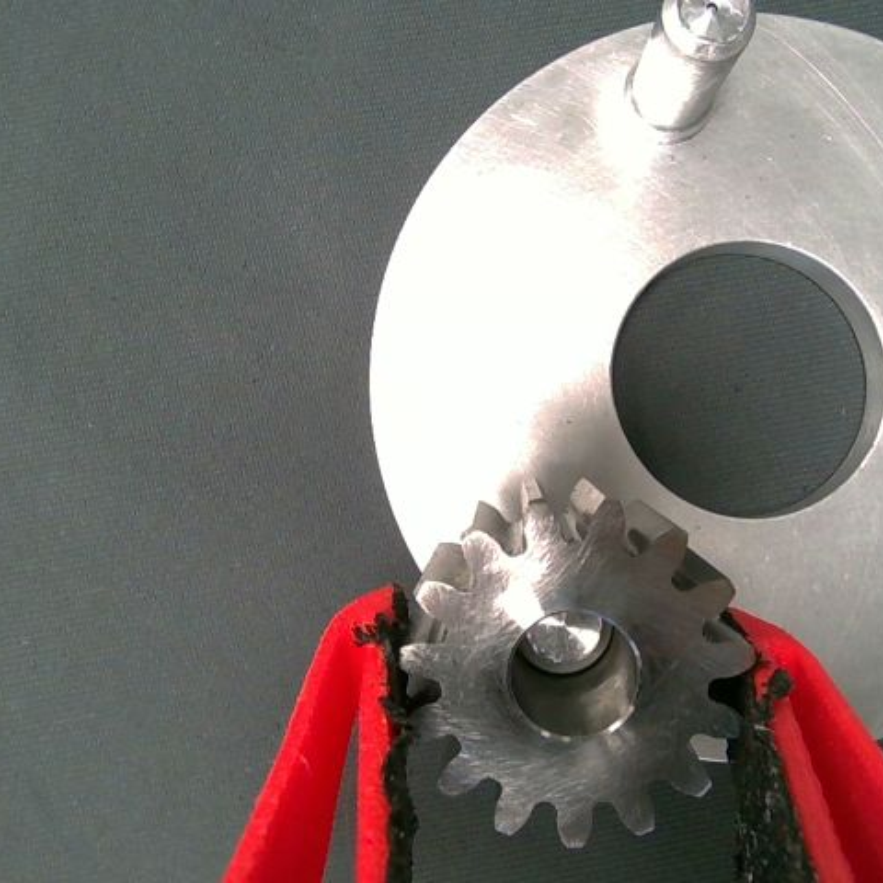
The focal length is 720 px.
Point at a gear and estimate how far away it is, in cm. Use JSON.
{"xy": [576, 648], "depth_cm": 8.6}
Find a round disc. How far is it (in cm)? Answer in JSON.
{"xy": [841, 164], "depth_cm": 13.1}
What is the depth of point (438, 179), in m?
0.130
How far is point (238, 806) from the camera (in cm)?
13.1
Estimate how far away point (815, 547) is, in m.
0.129
